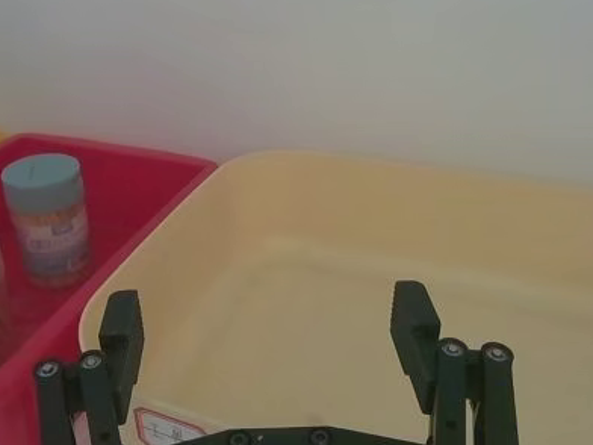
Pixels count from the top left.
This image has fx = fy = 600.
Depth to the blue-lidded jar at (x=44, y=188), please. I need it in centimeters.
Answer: Somewhere near 36.0 cm.
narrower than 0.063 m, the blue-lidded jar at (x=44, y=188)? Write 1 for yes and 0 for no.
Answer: 1
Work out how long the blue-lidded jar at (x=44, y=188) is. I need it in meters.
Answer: I'd guess 0.088 m.
